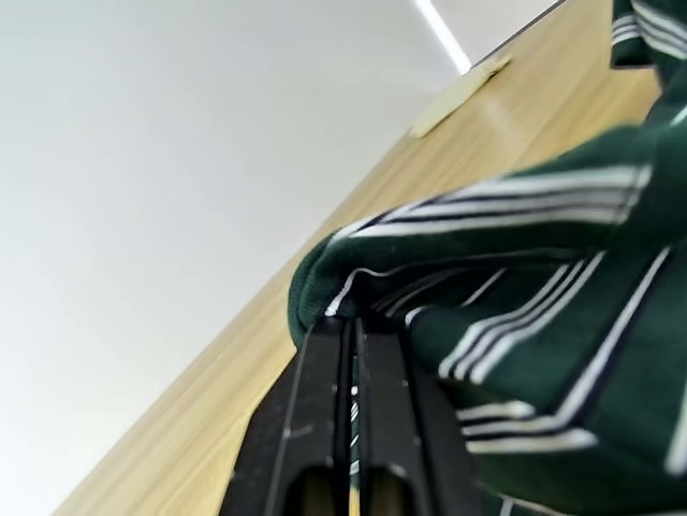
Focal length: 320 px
Q: Between the point at (67, 167) and the point at (367, 389), what's the distance?
[A] 1.316 m [B] 0.681 m
A: B
Q: how far away is the point at (120, 443) from the camera in this shot
[A] 2.084 m [B] 0.613 m [C] 0.332 m [D] 1.130 m
A: B
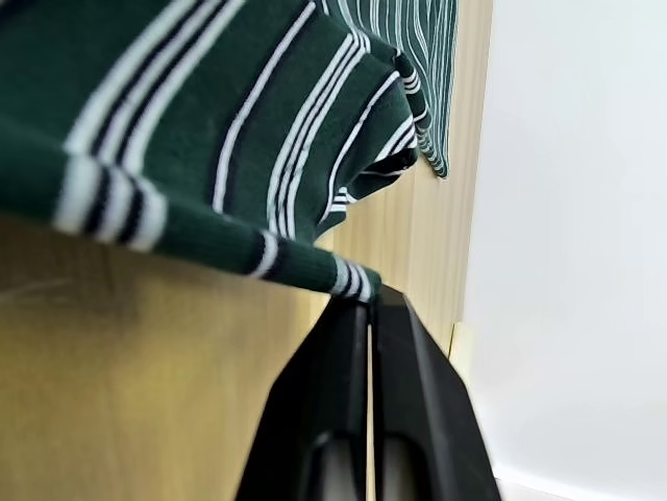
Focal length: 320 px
Q: Between the point at (210, 22) and the point at (181, 180), what's the distance?
[A] 0.015 m [B] 0.021 m [C] 0.029 m [D] 0.041 m
A: D
Q: how far away is the point at (434, 165) from the camera in this shot
[A] 0.312 m [B] 0.538 m
A: A
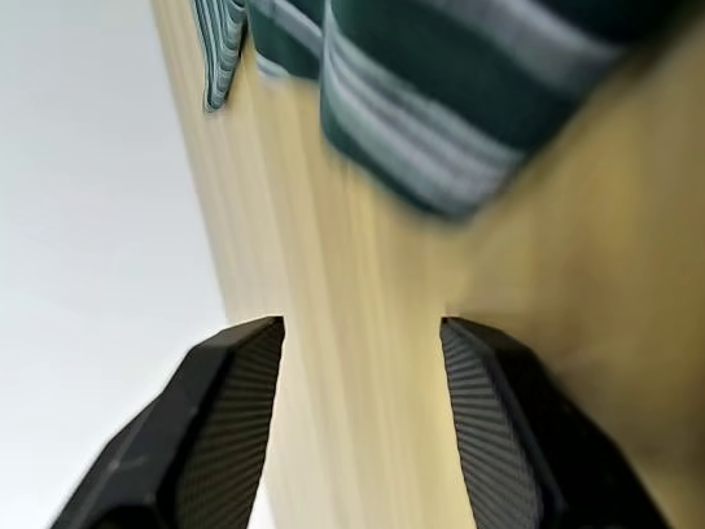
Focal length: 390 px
Q: Between the point at (561, 21) and the point at (482, 332), what's the distance?
[A] 0.151 m [B] 0.034 m [C] 0.056 m [D] 0.092 m
A: C
Q: how far away is the point at (491, 319) from the camera in this shot
[A] 0.052 m [B] 0.091 m [C] 0.030 m [D] 0.017 m
A: B
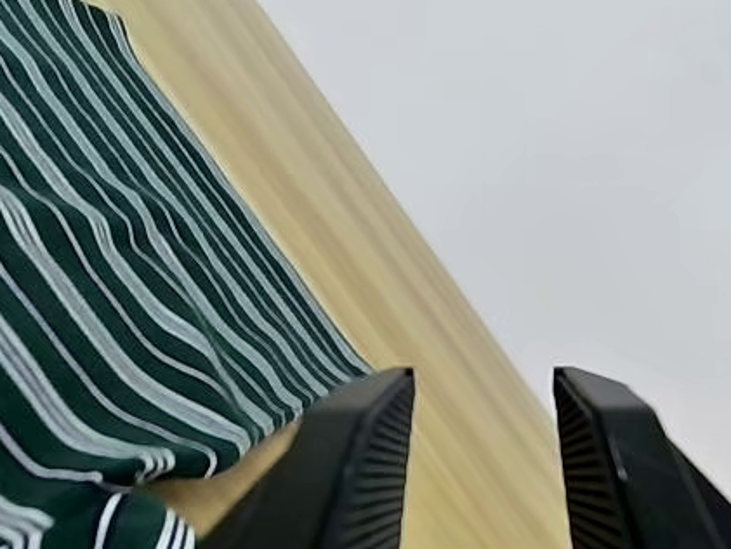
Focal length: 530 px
Q: Between the point at (460, 169) and the point at (209, 473), what's the distance?
[A] 0.341 m [B] 0.536 m
A: B
Q: how far away is the point at (700, 485) from the camera in this shot
[A] 0.057 m [B] 0.239 m [C] 0.116 m [D] 0.028 m
A: A
